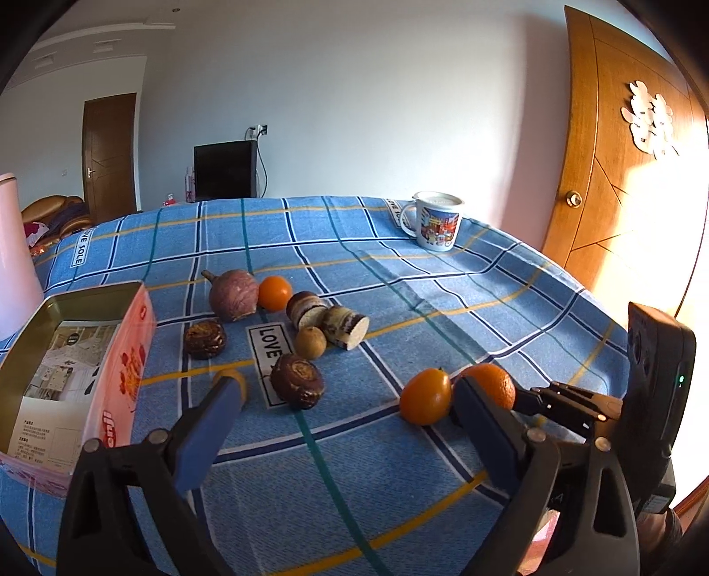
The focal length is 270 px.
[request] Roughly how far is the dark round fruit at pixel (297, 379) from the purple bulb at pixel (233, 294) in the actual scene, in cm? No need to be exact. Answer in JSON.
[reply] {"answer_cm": 10}
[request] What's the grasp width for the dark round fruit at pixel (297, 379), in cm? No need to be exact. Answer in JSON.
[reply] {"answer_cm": 4}
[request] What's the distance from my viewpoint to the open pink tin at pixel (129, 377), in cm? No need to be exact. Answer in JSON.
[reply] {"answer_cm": 14}
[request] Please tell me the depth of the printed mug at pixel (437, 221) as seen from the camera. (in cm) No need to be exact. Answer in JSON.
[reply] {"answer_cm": 44}
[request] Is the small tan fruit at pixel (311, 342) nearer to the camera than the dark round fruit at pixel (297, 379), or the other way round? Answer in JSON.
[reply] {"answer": "dark round fruit"}
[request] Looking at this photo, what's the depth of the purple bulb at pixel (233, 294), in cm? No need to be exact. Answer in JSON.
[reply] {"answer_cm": 22}
